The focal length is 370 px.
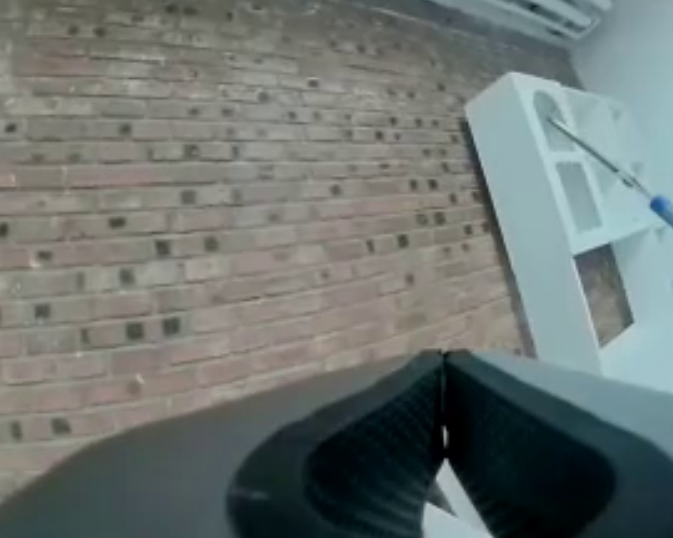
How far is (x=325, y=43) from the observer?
3.776 feet

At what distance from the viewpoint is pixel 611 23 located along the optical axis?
153.9 cm

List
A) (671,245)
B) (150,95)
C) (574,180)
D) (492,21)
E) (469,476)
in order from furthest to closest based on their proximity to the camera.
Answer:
(492,21)
(671,245)
(574,180)
(150,95)
(469,476)

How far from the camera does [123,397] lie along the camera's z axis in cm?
82.6

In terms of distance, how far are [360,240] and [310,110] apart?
1.395 ft

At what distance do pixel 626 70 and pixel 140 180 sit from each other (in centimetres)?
242.3

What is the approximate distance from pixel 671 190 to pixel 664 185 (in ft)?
0.168

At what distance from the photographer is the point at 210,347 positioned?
91.2 cm

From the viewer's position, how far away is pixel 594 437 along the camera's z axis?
0.057 m

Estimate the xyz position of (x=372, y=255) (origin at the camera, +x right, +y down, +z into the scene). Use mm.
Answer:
(103, -38, 1108)

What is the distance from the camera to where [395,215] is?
3.796 feet

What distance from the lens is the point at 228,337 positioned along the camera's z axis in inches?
36.62

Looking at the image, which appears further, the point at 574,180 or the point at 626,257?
the point at 626,257

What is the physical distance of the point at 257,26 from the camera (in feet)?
3.488

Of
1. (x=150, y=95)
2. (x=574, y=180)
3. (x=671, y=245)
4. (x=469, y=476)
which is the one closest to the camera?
(x=469, y=476)

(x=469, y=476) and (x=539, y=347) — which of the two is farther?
(x=539, y=347)

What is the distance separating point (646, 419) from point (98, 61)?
3.966ft

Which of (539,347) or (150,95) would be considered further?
(539,347)

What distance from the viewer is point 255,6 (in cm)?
106.5

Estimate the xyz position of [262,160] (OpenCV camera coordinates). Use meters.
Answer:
(-0.208, -0.287, 1.019)

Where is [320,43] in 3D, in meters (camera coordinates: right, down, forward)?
(-0.086, -0.752, 1.144)

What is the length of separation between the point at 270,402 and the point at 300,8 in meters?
1.400

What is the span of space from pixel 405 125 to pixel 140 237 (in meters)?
0.882
